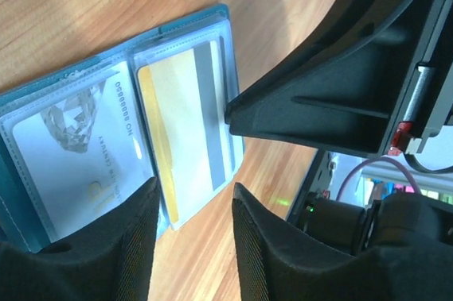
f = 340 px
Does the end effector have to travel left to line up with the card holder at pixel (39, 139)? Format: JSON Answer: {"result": true}
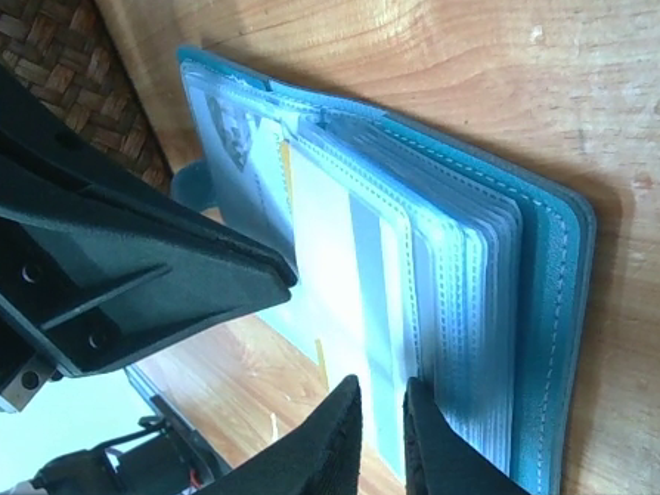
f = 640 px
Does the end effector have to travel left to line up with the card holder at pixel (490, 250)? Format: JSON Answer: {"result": false}
